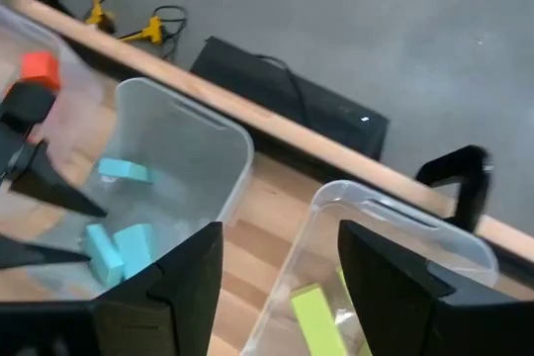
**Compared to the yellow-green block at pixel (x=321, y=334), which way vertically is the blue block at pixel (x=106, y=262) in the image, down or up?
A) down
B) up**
B

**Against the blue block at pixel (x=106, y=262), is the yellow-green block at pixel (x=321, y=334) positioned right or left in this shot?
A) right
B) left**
A

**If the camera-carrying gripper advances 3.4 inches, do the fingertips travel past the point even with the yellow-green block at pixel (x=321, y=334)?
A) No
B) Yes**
A

